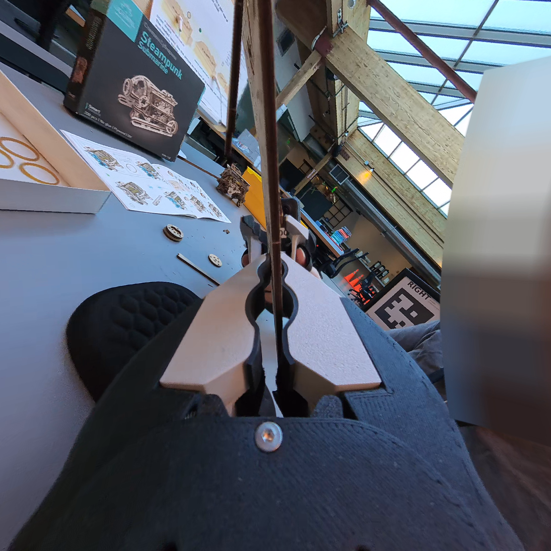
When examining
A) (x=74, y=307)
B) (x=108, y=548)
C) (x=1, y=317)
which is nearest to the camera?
(x=108, y=548)

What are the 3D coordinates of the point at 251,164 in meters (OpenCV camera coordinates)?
(-0.345, -1.587, 3.291)

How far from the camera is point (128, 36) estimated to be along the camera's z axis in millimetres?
336

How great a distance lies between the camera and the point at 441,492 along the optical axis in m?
0.042

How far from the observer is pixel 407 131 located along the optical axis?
3971 millimetres

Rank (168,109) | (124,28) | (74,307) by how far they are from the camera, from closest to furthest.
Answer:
(74,307) → (124,28) → (168,109)

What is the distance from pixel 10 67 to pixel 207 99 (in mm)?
345

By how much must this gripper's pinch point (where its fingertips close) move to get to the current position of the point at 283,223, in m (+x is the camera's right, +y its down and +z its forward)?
(0.009, -0.040, 0.087)

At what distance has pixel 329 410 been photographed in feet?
0.189

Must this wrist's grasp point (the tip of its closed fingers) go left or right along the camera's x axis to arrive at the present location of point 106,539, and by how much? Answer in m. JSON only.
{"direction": "left", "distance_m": 0.027}

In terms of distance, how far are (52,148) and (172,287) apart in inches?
7.52

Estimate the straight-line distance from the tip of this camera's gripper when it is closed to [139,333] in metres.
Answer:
0.115

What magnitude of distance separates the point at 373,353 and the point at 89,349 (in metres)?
0.162

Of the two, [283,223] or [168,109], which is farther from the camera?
[168,109]

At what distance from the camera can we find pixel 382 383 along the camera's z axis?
0.064 m

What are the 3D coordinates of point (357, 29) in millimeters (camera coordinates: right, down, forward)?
(1524, -4587, 4314)

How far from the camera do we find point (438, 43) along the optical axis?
4.617 metres

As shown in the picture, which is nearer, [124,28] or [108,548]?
[108,548]

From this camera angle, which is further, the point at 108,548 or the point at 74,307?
the point at 74,307

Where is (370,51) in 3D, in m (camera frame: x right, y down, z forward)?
(1.641, -3.858, 3.987)

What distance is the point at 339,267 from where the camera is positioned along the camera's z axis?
3.812m

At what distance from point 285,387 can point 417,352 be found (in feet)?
0.802

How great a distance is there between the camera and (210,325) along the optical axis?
83mm

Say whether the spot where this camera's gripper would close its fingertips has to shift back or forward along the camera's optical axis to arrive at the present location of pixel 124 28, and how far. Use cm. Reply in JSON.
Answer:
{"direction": "forward", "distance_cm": 17.4}

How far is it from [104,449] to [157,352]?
2.6 cm

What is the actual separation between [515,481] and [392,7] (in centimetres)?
681.2

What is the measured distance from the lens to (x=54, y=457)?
0.113 meters
